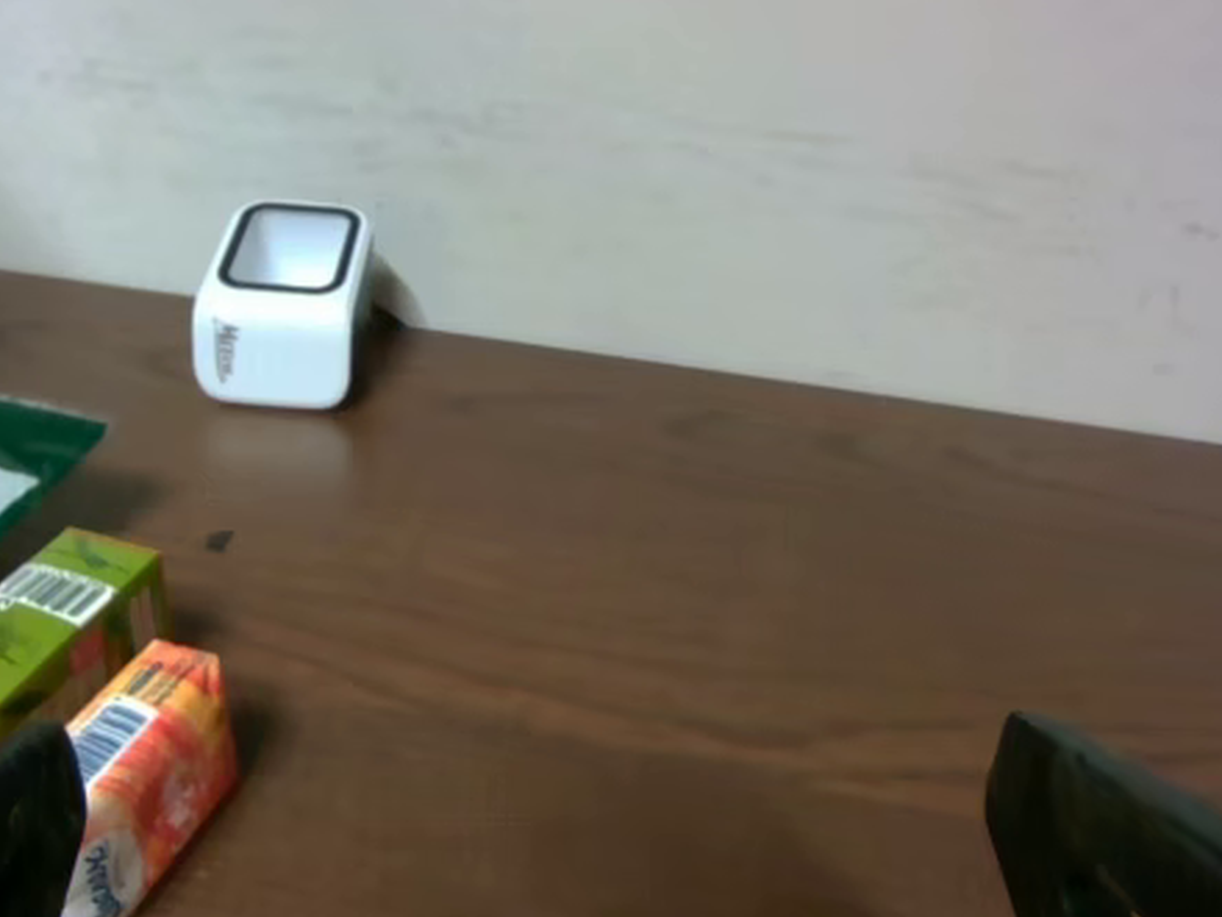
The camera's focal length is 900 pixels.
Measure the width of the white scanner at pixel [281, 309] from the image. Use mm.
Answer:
Approx. 91 millimeters
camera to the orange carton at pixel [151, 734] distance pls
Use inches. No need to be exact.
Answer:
Approx. 9 inches
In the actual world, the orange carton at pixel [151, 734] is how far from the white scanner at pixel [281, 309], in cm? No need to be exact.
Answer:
Approx. 29 centimeters
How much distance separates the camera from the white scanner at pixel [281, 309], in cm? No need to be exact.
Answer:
Approx. 49 centimeters
